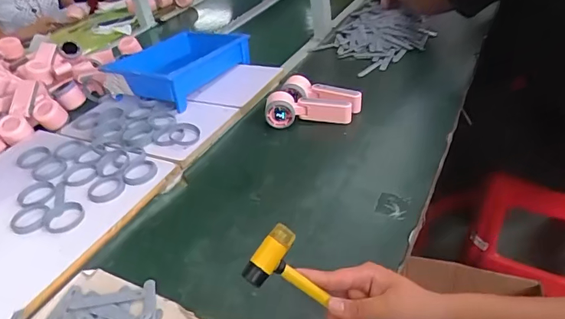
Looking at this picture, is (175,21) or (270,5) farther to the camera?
(175,21)

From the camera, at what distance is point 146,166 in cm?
76.4

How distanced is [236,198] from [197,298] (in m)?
0.18

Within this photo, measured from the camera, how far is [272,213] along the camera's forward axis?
647 millimetres

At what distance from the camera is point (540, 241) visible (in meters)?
1.47

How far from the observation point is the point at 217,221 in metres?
0.65

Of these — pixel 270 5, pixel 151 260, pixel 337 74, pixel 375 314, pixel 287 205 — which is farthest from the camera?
pixel 270 5

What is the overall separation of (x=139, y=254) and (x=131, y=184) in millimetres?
173

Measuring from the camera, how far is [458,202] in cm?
147.2

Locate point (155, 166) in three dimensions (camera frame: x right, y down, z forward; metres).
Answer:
(-0.224, 0.011, 0.761)

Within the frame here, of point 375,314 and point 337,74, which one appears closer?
point 375,314

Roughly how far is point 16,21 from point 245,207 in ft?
5.73

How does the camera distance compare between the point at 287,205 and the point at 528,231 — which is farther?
the point at 528,231

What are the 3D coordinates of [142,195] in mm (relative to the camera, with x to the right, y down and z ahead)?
(-238, 60, 730)

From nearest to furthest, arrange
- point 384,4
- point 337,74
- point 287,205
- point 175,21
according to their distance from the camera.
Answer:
point 287,205 → point 337,74 → point 384,4 → point 175,21

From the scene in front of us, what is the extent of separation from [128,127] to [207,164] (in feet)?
0.69

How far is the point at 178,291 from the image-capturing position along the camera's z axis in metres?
0.56

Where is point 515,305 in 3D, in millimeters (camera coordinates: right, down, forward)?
(238, 149, 440)

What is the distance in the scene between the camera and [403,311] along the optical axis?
1.353 feet

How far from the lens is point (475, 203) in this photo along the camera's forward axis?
4.856ft

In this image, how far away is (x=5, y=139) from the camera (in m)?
0.91

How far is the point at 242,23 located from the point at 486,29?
741 millimetres

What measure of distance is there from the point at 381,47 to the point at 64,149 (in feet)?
2.38
